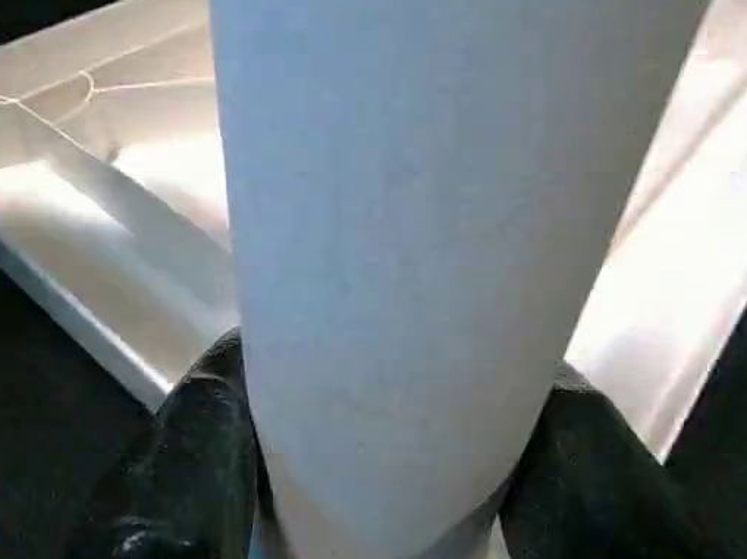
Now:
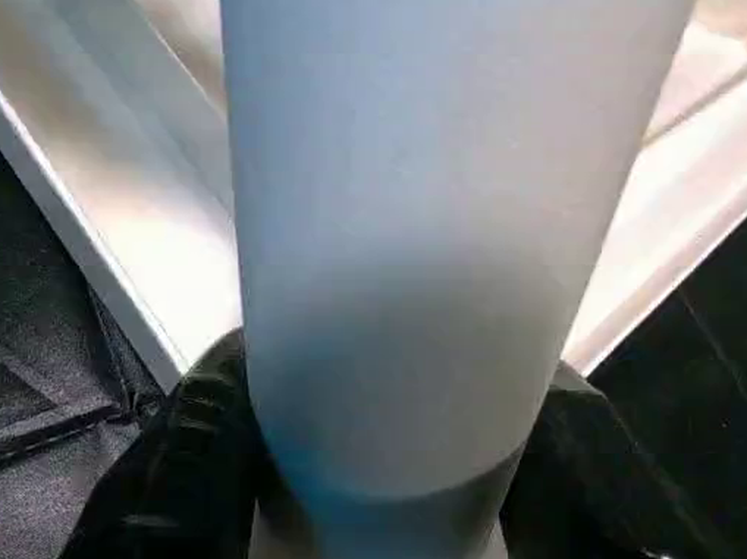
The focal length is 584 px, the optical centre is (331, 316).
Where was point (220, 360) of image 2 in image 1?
on the gripper
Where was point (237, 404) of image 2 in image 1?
on the gripper
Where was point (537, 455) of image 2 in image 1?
on the gripper
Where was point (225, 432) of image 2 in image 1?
on the gripper
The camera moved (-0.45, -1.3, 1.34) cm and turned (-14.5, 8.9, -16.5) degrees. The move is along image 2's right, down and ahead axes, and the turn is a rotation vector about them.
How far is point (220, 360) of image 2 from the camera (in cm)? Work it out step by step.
In image 1: it moves with the camera, so can't triangulate
Estimated depth ≈ 9.1 cm
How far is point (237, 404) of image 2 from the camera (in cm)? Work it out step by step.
In image 1: it moves with the camera, so can't triangulate
Estimated depth ≈ 8.3 cm
